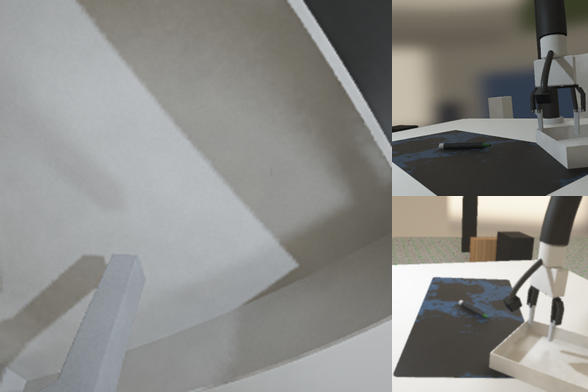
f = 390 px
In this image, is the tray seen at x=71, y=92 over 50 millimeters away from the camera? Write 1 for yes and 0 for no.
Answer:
1
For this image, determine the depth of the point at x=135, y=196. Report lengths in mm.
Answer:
127 millimeters
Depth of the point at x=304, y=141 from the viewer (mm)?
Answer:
109 millimeters
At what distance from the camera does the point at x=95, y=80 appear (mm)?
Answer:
106 millimeters
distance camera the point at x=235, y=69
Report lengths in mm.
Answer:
99 millimeters
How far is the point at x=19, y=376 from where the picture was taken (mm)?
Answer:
224 millimeters
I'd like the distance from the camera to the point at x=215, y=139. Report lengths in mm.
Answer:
112 millimeters
